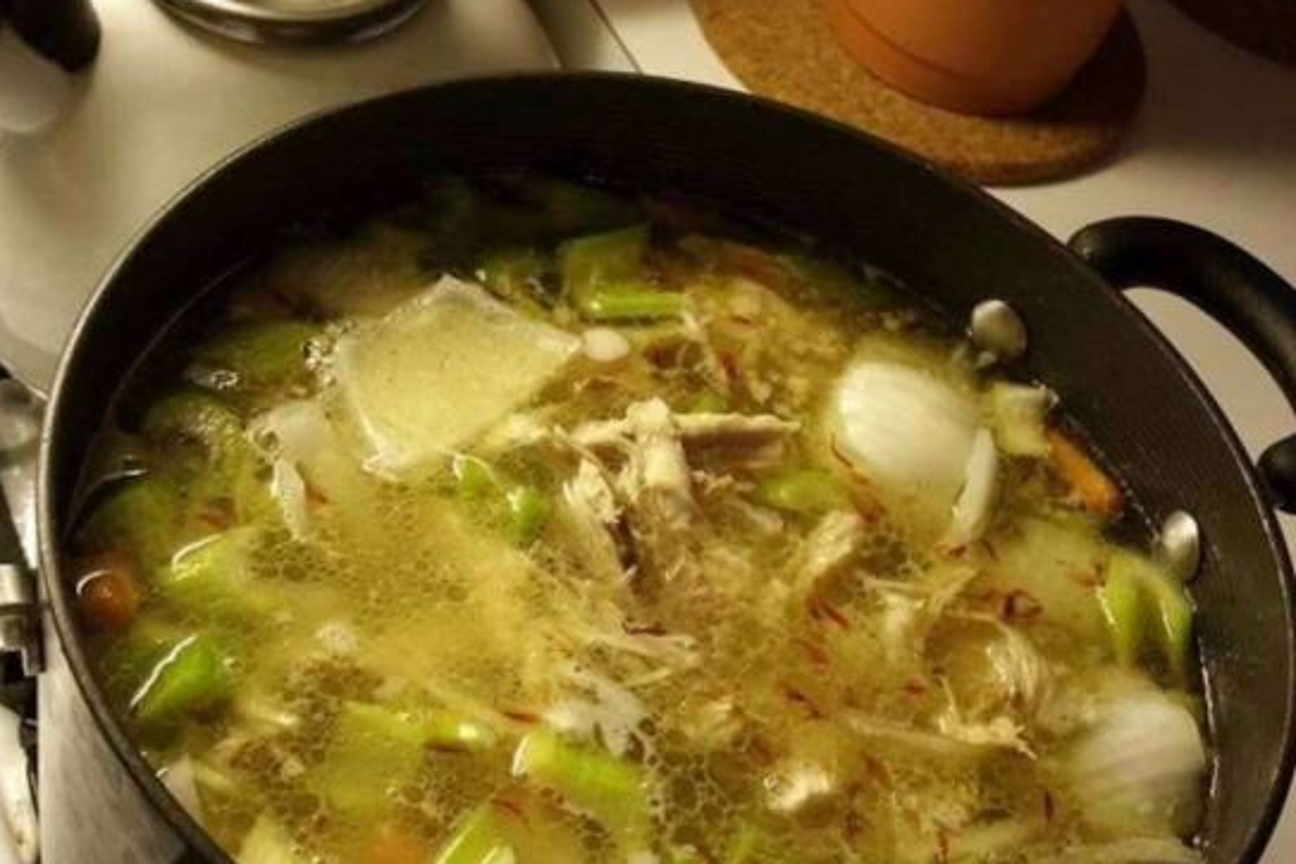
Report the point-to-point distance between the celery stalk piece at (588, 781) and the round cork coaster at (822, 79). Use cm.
The segment joining the celery stalk piece at (588, 781) and the round cork coaster at (822, 79) has a length of 39 centimetres.

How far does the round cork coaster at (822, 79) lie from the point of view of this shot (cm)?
The depth of the round cork coaster at (822, 79) is 105 centimetres.

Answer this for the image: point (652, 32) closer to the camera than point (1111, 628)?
Nope.

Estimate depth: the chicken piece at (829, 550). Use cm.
In camera coordinates, the chicken piece at (829, 550) has a depth of 79 centimetres.

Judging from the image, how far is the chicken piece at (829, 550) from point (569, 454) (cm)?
From the chicken piece at (829, 550) to point (569, 454) it is 8 centimetres.

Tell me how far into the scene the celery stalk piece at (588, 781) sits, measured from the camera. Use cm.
The celery stalk piece at (588, 781) appears at a camera distance of 73 centimetres.

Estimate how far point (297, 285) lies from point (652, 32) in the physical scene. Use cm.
The 3D distance between point (652, 32) and point (297, 285) comes to 28 centimetres.

